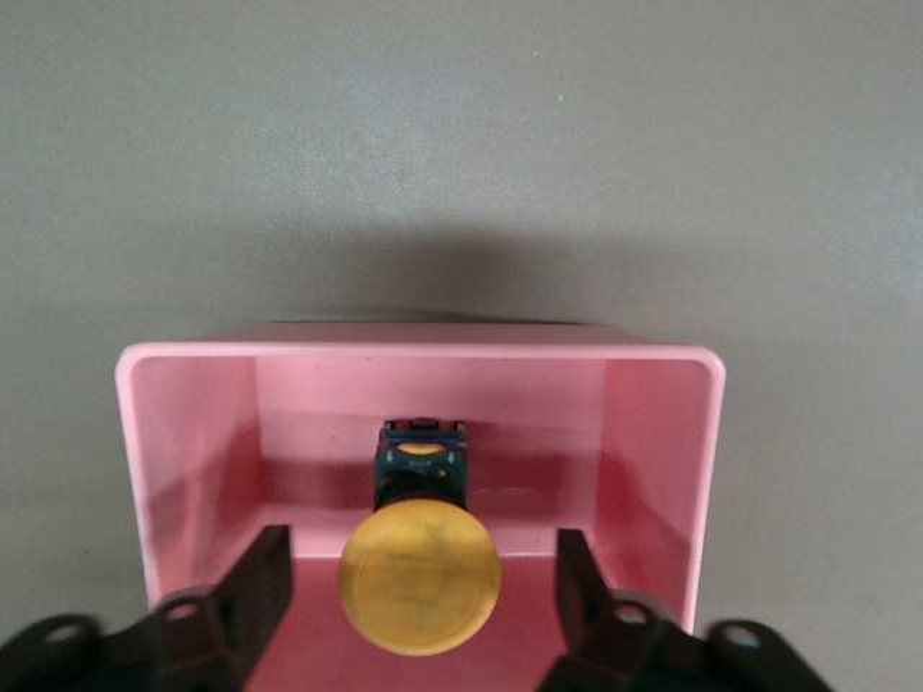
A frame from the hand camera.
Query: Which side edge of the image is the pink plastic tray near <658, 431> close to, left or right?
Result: Right
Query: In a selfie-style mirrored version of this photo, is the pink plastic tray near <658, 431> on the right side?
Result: No
